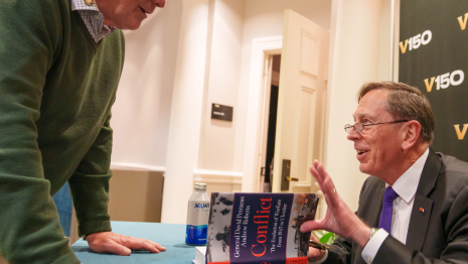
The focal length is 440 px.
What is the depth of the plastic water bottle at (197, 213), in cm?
145.3
